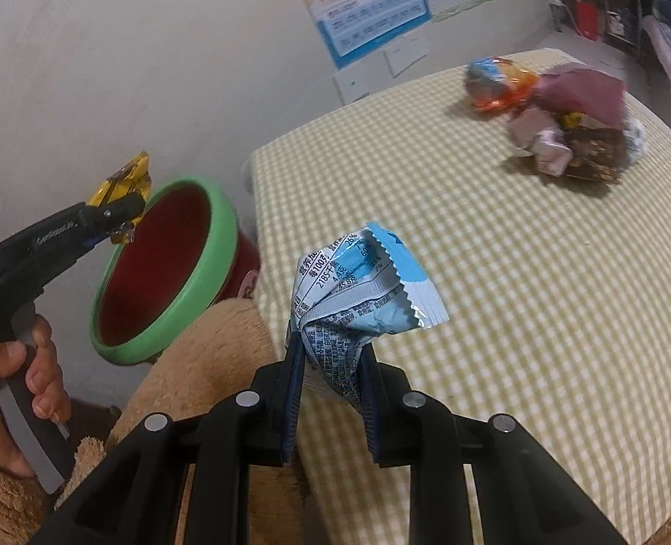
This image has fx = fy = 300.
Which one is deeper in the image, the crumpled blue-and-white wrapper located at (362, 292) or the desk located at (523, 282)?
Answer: desk
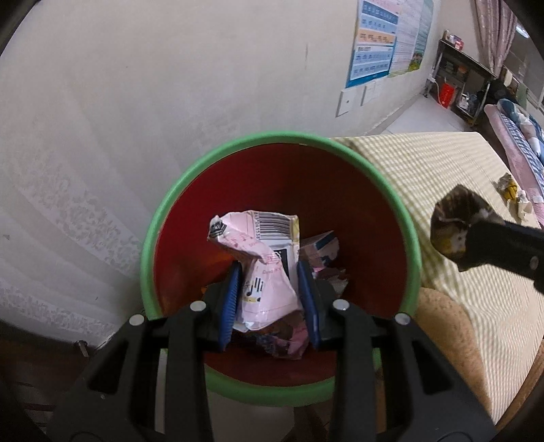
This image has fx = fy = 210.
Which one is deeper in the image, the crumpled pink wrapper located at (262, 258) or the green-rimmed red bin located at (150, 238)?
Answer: green-rimmed red bin
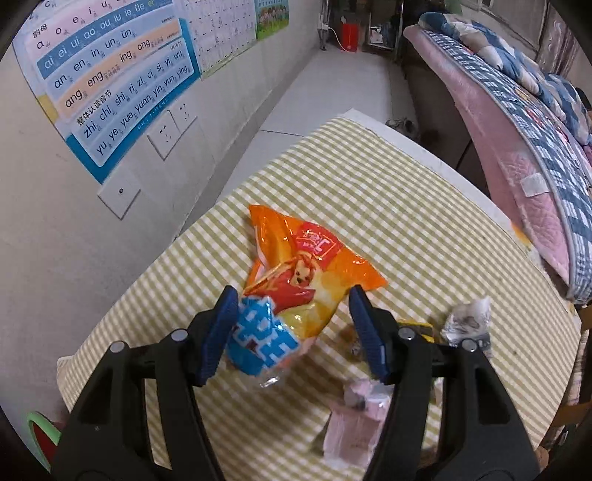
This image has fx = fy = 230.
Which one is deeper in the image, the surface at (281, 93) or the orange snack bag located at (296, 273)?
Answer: surface at (281, 93)
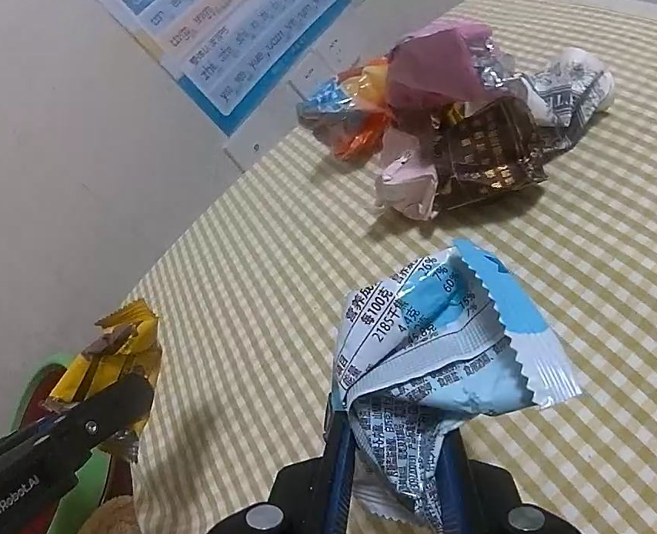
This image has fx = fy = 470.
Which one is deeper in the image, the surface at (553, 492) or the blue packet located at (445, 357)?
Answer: surface at (553, 492)
